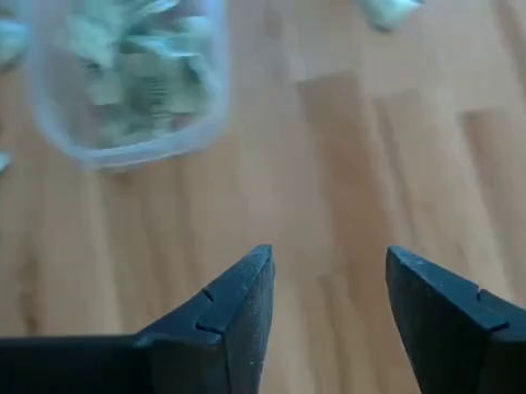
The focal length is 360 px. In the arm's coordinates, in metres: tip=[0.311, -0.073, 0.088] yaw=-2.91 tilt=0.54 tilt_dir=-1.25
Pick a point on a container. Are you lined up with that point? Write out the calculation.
Container: pixel (69, 122)
Going straight down, the gripper lands at: (329, 260)
Gap right in the picture ~ -0.162 m
Gap up in the picture ~ 0.085 m
Picture right, in the arm's axes = (cos(yaw), sin(yaw)) = (cos(-2.91), sin(-2.91)) = (-0.973, -0.230)
Picture up, in the arm's axes = (-sin(yaw), cos(yaw)) = (0.230, -0.973)
Move = gap right * picture right + gap up * picture up = -0.162 * (-0.973, -0.230) + 0.085 * (0.230, -0.973) = (0.177, -0.045) m
Target = tip + move = (0.311, -0.073) + (0.177, -0.045) = (0.488, -0.118) m
Distance to move = sqrt(0.177**2 + (-0.045)**2) = 0.183 m
Lined up (within 0.02 m)? 0.183 >= 0.02, so no
